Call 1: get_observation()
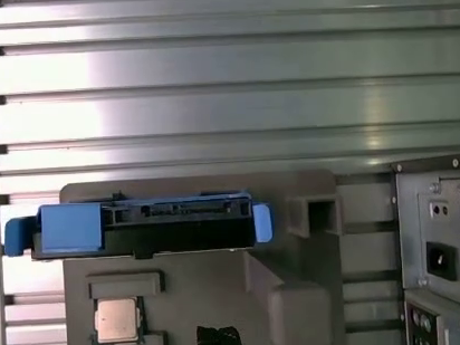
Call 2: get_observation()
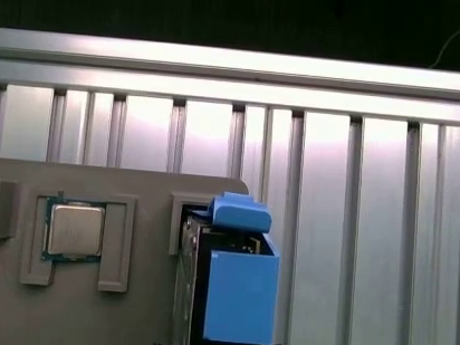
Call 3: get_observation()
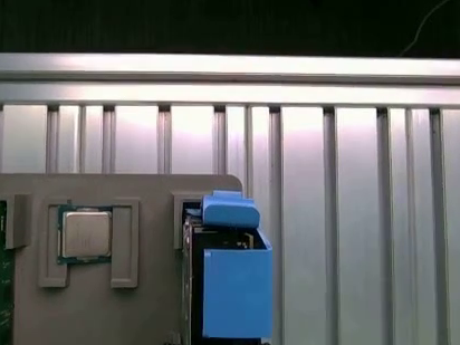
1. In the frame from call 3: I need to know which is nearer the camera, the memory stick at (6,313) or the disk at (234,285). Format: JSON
{"answer": "disk"}
